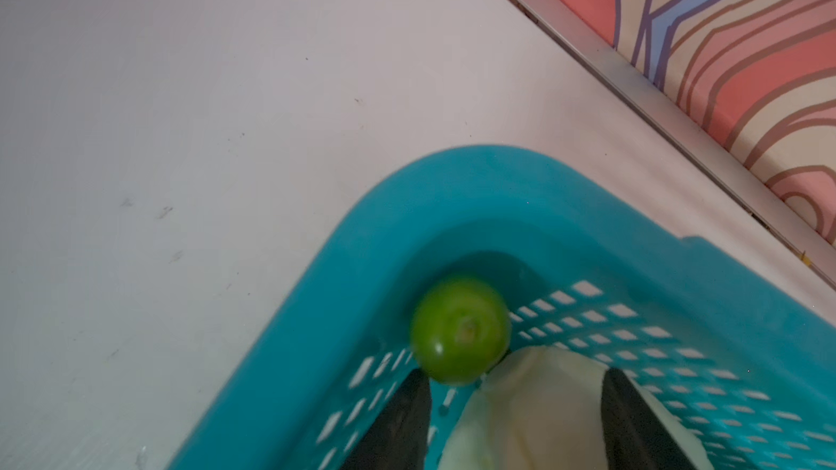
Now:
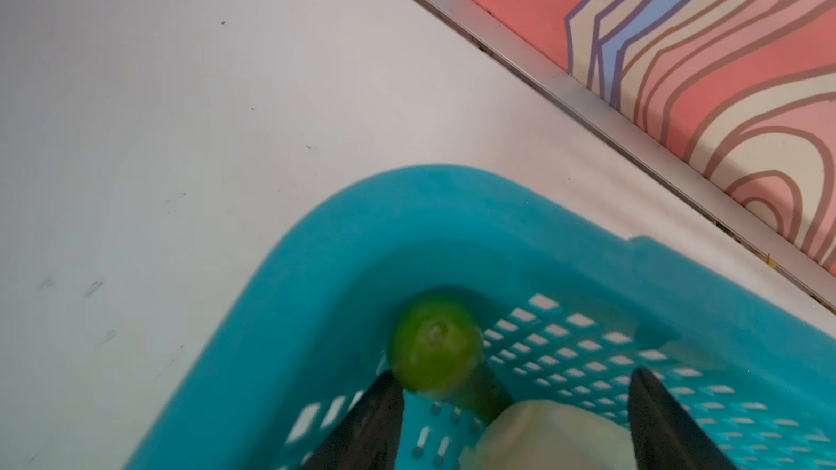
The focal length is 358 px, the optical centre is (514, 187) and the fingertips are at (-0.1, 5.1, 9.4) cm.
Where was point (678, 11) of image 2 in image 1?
out of view
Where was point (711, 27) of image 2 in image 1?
[774, 6]
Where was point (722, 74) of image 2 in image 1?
[778, 58]
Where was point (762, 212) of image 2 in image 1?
[802, 208]
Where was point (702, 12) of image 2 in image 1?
out of view
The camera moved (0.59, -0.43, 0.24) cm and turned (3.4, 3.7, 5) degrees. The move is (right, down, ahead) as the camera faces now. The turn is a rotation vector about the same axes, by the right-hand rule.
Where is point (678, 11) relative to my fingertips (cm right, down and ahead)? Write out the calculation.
Match in image 1: out of view, so can't triangulate
Depth by eye: about 17.9 cm
Right of the camera: about 8.2 cm
Down from the camera: about -8.2 cm
From the fingertips = (right, down, depth) - fingertips = (8.2, -8.2, 17.9) - (-0.1, 5.1, 9.4) = (8.3, -13.3, 8.5) cm
Between the fingers? no
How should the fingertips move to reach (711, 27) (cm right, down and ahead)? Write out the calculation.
Match in image 1: (774, 6)
Lens distortion: small
With the camera's turn undone = (774, 6) rotated by (-3.4, -3.7, -5) degrees = (719, 19)
Disparity in x = 719 - 711 = 8 px, too small to triangulate
Depth by eye: about 17.7 cm
Right of the camera: about 9.7 cm
Down from the camera: about -7.4 cm
From the fingertips = (right, down, depth) - fingertips = (9.7, -7.4, 17.7) - (-0.1, 5.1, 9.4) = (9.8, -12.5, 8.3) cm
Between the fingers? no
